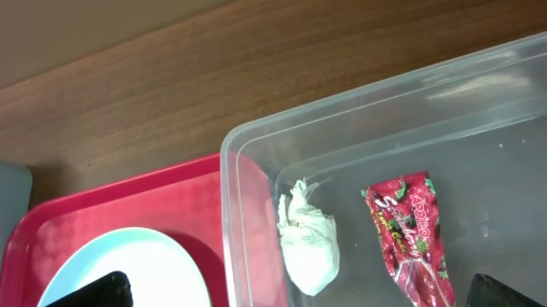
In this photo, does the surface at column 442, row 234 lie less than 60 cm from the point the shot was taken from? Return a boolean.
True
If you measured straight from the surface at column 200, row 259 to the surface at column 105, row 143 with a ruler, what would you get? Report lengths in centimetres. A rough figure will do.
20 cm.
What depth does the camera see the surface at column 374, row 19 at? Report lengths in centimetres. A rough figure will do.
37 cm.
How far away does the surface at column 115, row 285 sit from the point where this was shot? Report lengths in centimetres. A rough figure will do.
9 cm.
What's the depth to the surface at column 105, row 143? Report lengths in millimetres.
426 mm.
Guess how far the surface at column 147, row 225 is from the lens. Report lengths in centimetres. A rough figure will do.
36 cm.
